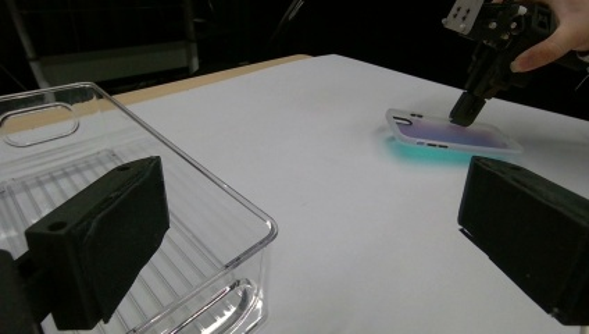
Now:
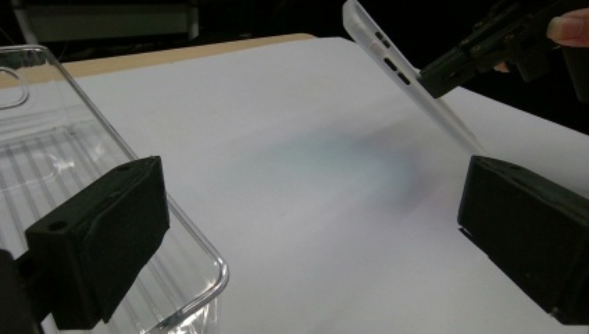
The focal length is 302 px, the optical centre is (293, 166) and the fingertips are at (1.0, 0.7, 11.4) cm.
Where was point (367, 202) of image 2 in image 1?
[379, 192]
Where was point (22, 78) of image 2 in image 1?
[75, 111]
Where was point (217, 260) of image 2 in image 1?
[266, 221]
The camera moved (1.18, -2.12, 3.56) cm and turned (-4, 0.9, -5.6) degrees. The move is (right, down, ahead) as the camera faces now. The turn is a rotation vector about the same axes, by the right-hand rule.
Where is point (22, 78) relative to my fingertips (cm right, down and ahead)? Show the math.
Match in image 1: (75, 111)
Lens distortion: small
Corrected for the turn = (75, 111) rotated by (4, -0.9, 5.6) degrees = (71, 66)
Parallax in x = 71 - 22 = 49 px
Pixels from centre = 71 - 293 = -222 px
Depth = (focal length × move right - pixels from centre × move ahead) / parallax = (302 × 1.18 - (-222) × 3.56) / 49 = (356.36 - (-790.32)) / 49 = 1146.68 / 49 = 23.4 cm
Right of the camera ≈ -21.2 cm
Down from the camera ≈ -6.9 cm
Offset = (right, down, depth) - fingertips = (-21.2, -6.9, 23.4) - (1.0, 0.7, 11.4) = (-22.2, -7.6, 12.0) cm
Between the fingers? no
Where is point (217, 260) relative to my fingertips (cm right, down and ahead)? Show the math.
Match in image 1: (266, 221)
Lens distortion: small
Corrected for the turn = (266, 221) rotated by (4, -0.9, 5.6) degrees = (257, 196)
Parallax in y = 196 - 260 = -64 px
Pixels from centre = 196 - 166 = 30 px
Depth = (focal length × move down - pixels from centre × move ahead) / parallax = (302 × (-2.12) - 30 × 3.56) / (-64) = (-640.24 - 106.8) / (-64) = -747.04 / (-64) = 11.7 cm
Right of the camera = (x - centre x) × depth / focal length = (217 - 293) × 11.7 / 302 = -2.9 cm
Down from the camera = (y - centre y) × depth / focal length = (260 - 166) × 11.7 / 302 = 3.6 cm
Offset = (right, down, depth) - fingertips = (-2.9, 3.6, 11.7) - (1.0, 0.7, 11.4) = (-3.9, 2.9, 0.3) cm
Between the fingers? no
